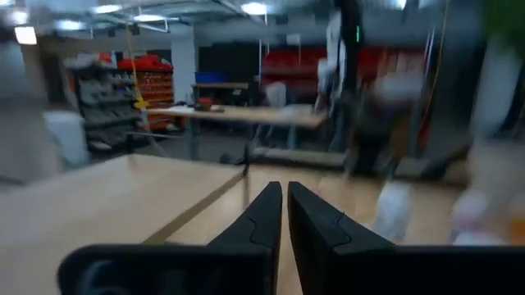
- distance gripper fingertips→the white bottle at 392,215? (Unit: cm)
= 38.7
